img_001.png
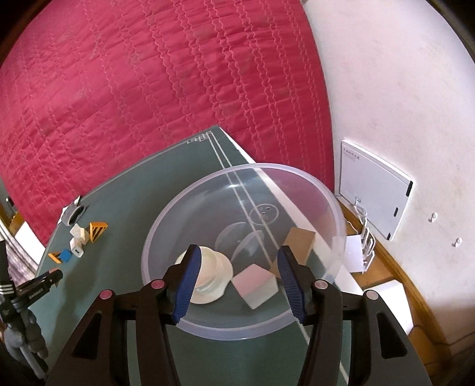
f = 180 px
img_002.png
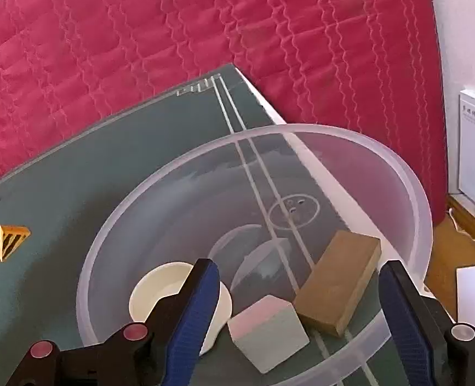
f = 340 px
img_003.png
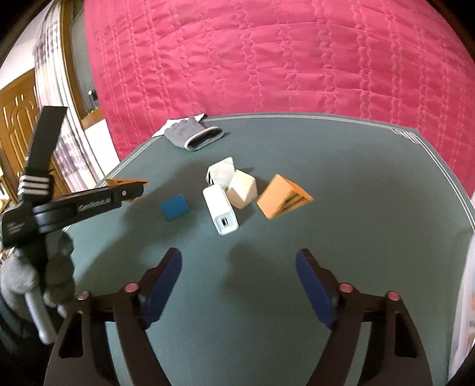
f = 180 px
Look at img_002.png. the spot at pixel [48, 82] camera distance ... 0.595 m.
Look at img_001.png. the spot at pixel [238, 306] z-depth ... 0.154 m.
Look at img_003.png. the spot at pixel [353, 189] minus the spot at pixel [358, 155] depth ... -0.050 m.
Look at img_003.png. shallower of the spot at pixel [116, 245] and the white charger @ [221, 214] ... The white charger @ [221, 214].
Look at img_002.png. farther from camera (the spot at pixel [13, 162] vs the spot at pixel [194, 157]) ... The spot at pixel [13, 162].
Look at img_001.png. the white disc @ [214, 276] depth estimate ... 0.160 m.
